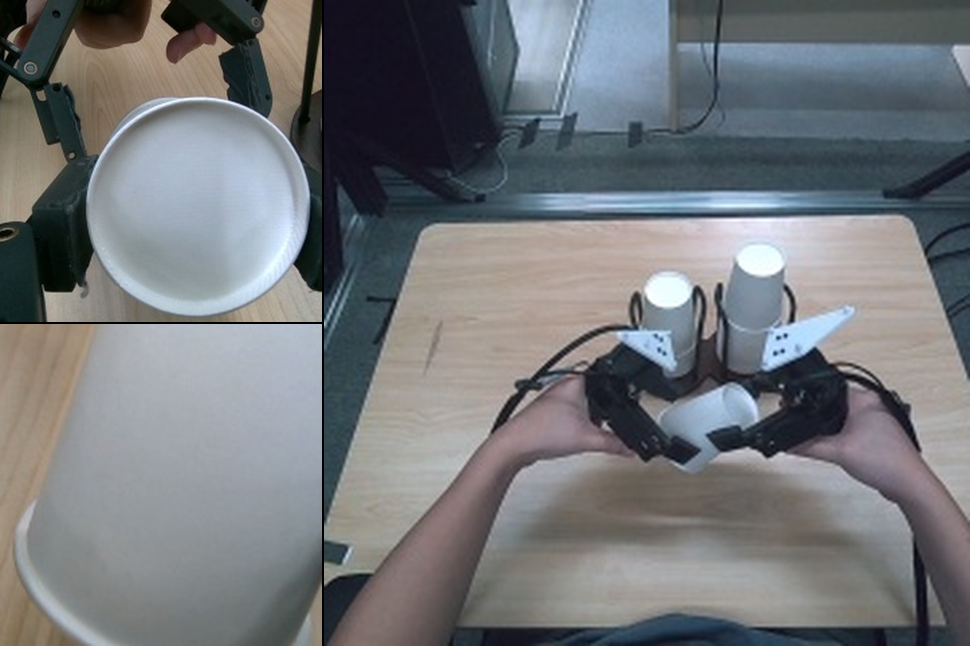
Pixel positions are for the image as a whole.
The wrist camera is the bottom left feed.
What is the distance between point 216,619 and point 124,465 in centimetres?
2.9

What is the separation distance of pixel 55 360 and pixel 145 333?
166mm

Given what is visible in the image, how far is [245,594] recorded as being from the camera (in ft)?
0.237

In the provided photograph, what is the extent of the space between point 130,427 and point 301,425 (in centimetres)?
2.4

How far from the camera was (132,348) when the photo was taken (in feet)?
0.212

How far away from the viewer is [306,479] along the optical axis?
0.067m

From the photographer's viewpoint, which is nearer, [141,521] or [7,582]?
[141,521]

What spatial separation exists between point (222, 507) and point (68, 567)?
0.091 feet

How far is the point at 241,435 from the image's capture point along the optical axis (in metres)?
0.063

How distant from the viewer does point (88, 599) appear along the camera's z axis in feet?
0.241

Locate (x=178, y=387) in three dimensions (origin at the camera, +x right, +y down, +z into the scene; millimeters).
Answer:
(2, -13, 62)

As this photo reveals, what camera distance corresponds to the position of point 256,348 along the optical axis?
0.197 feet

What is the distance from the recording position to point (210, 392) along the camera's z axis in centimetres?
6.2

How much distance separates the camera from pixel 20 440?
195 millimetres

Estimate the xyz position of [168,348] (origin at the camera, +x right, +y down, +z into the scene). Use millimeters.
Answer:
(1, -19, 62)

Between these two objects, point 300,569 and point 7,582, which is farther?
point 7,582

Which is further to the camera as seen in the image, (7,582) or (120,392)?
(7,582)
